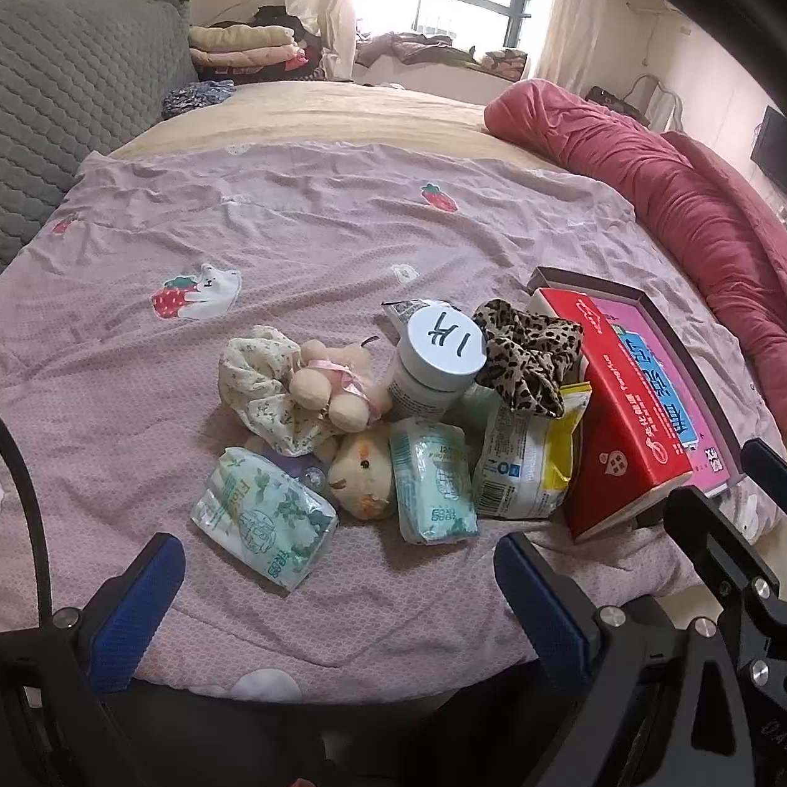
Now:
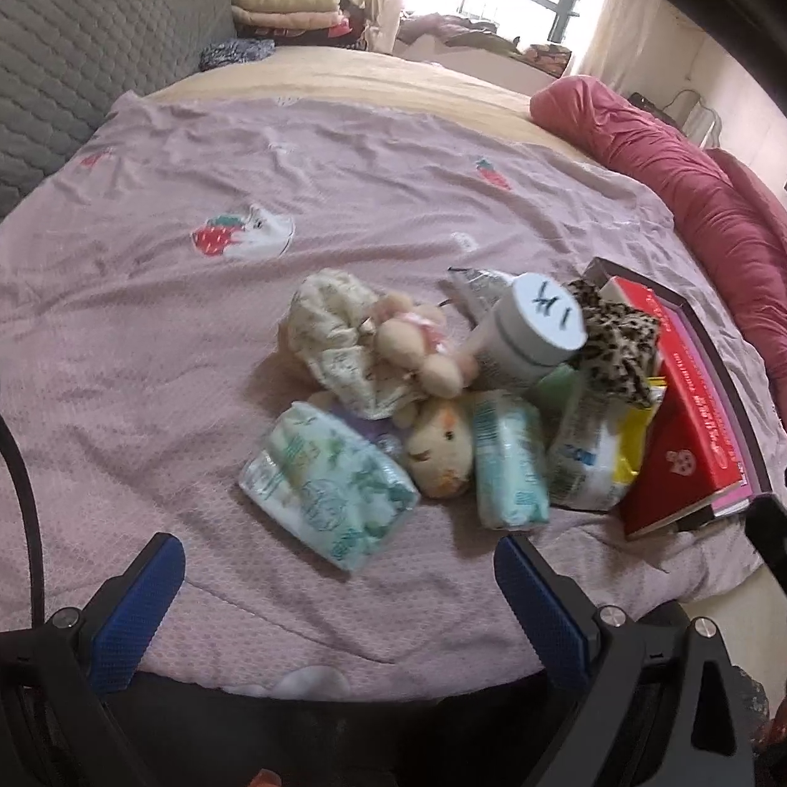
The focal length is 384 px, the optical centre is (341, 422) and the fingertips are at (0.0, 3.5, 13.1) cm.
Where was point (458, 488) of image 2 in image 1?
[382, 509]
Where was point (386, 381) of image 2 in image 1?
[305, 423]
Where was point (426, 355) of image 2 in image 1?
[331, 397]
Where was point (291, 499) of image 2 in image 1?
[232, 529]
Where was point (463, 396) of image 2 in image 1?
[376, 427]
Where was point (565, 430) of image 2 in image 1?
[487, 446]
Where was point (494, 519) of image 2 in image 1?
[414, 535]
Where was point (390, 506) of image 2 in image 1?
[311, 530]
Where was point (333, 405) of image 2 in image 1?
[264, 446]
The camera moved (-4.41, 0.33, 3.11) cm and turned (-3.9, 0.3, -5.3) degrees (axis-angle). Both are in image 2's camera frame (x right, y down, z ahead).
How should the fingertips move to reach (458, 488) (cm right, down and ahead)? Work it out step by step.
In image 1: (382, 509)
Lens distortion: small
Corrected for the turn = (382, 509) rotated by (3.9, -0.3, 5.3) degrees = (373, 485)
Parallax in x = 373 - 458 = -85 px
Pixels from centre = 373 - 341 = 32 px
Depth = (focal length * move right - pixels from centre * move ahead) / parallax = (384 * (-4.41) - 32 * 3.11) / (-85) = (-1693.44 - 99.52) / (-85) = -1792.96 / (-85) = 21.1 cm
Right of the camera ≈ 6.7 cm
Down from the camera ≈ 3.8 cm
From the fingertips = (right, down, depth) - fingertips = (6.7, 3.8, 21.1) - (0.0, 3.5, 13.1) = (6.7, 0.3, 8.0) cm
Would the fingertips close on that exact spot? no
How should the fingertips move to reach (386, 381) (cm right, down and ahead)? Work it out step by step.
In image 1: (305, 423)
Lens distortion: small
Corrected for the turn = (305, 423) rotated by (3.9, -0.3, 5.3) degrees = (304, 393)
Parallax in x = 304 - 386 = -82 px
Pixels from centre = 304 - 341 = -37 px
Depth = (focal length * move right - pixels from centre * move ahead) / parallax = (384 * (-4.41) - (-37) * 3.11) / (-82) = (-1693.44 - (-115.07)) / (-82) = -1578.37 / (-82) = 19.2 cm
Right of the camera = (x - centre x) * depth / focal length = (386 - 341) * 19.2 / 384 = 2.2 cm
Down from the camera = (y - centre y) * depth / focal length = (381 - 422) * 19.2 / 384 = -2.0 cm
From the fingertips = (right, down, depth) - fingertips = (2.2, -2.0, 19.2) - (0.0, 3.5, 13.1) = (2.2, -5.5, 6.1) cm
Would the fingertips close on that exact spot? no
